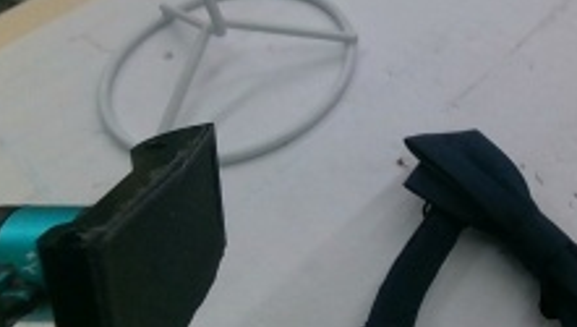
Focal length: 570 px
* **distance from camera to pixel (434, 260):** 20.7 cm
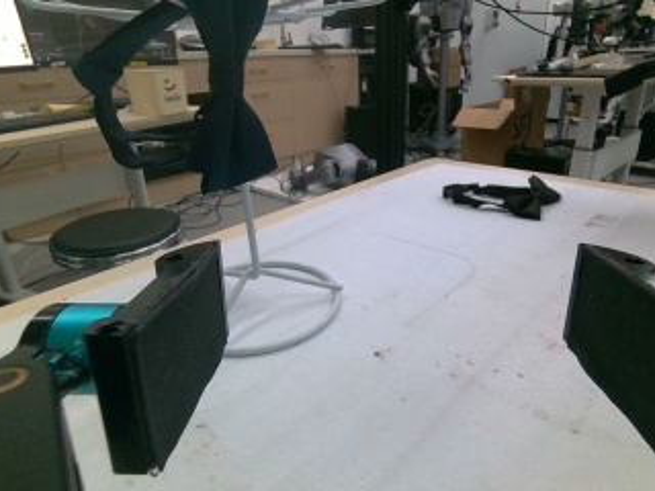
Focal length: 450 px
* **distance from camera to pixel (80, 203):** 181.2 cm
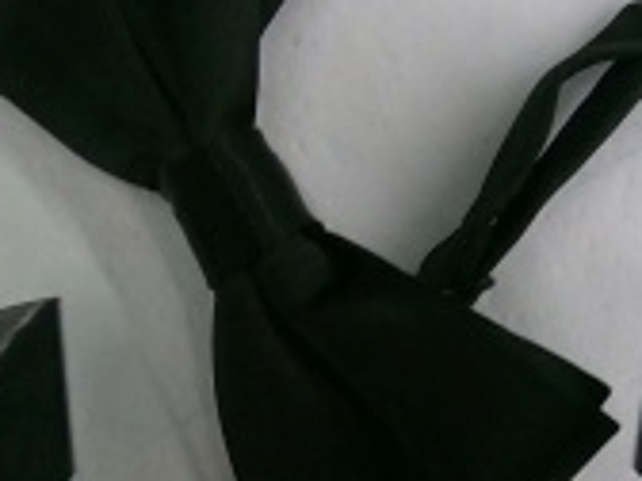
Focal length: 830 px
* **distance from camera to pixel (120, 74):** 9.4 cm
